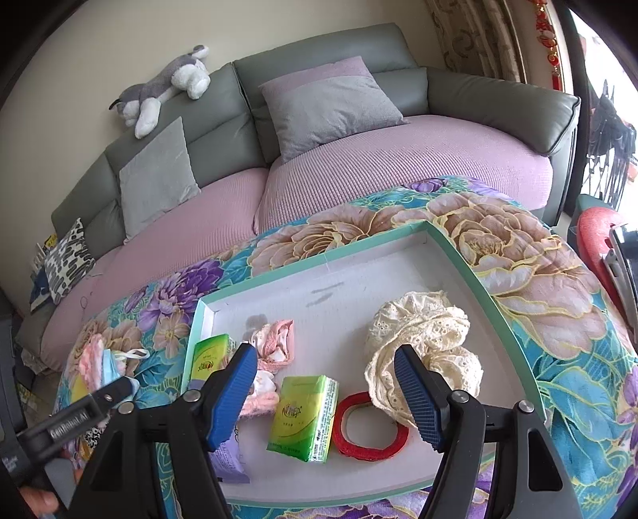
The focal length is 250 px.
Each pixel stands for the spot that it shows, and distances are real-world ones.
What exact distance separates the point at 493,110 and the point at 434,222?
627mm

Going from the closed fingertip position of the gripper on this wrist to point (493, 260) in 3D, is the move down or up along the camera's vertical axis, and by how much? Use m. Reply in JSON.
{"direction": "up", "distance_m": 0.059}

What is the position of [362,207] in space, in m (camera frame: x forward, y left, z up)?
(0.365, -0.060, 0.116)

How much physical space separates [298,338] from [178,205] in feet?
2.489

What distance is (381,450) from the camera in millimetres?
134

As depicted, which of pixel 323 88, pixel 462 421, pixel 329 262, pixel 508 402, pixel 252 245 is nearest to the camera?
pixel 462 421

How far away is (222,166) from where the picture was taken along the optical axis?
2.667 ft

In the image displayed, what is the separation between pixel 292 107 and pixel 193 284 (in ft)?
2.025

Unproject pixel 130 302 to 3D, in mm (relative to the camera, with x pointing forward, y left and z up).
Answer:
(411, 419, -43)

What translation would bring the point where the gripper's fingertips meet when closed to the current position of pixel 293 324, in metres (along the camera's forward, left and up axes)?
(0.119, 0.032, -0.007)

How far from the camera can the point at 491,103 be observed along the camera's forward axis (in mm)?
481

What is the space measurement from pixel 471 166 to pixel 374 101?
1.354 feet

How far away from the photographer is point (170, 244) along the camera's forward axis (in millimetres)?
525

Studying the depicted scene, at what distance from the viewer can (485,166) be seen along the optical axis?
1.310ft

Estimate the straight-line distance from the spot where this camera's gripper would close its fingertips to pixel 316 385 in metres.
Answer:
0.048

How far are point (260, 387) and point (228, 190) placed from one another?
650 millimetres

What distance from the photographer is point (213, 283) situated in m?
0.349

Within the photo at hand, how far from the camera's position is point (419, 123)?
0.603m

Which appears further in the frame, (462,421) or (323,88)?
(323,88)

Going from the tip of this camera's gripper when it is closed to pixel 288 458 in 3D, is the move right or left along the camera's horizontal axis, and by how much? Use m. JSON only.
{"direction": "left", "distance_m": 0.030}

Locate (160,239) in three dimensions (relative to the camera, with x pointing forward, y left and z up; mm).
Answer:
(576, 460, 120)

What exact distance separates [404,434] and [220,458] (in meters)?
0.144

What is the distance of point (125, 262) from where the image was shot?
596 millimetres

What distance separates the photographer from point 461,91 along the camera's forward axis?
1.898 feet

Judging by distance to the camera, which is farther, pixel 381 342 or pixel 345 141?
pixel 345 141

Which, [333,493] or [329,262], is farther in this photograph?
[329,262]

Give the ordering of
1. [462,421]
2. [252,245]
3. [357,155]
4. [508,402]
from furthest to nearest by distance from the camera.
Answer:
[357,155], [252,245], [508,402], [462,421]
